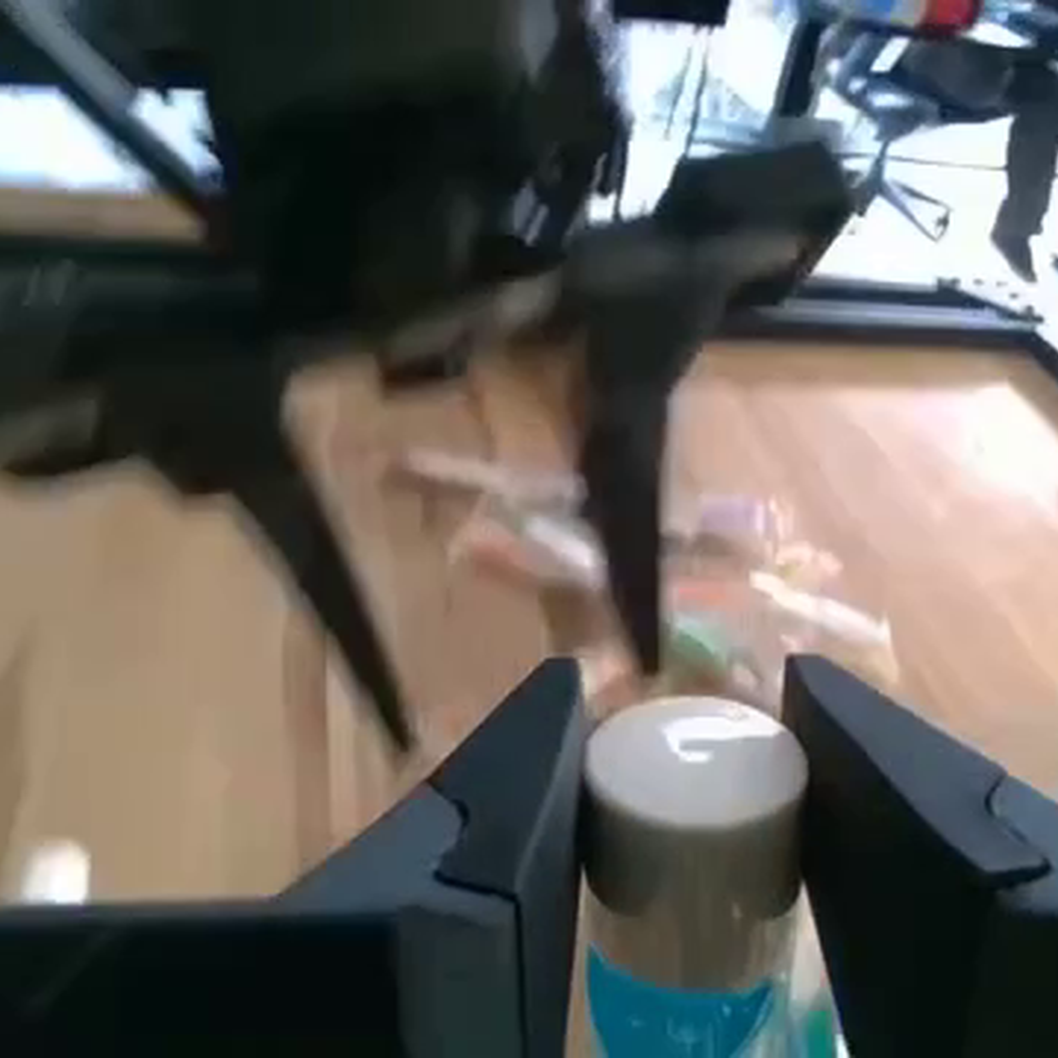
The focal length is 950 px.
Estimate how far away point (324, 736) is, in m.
0.33
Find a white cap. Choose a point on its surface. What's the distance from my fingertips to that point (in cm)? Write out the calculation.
Where the fingertips would meet: pixel (695, 689), depth ≈ 10.9 cm
White cap: pixel (692, 759), depth ≈ 8.9 cm
Forward = object depth - fingertip depth = 8.9 - 10.9 = -2.0 cm
Right of the fingertips ≈ -0.2 cm
Down from the fingertips ≈ 0.3 cm
Total distance = √(forward² + right² + down²) = √((-2.0)² + (-0.2)² + 0.3²) = 2.0 cm
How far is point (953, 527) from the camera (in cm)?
49.8
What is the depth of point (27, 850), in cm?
27.9
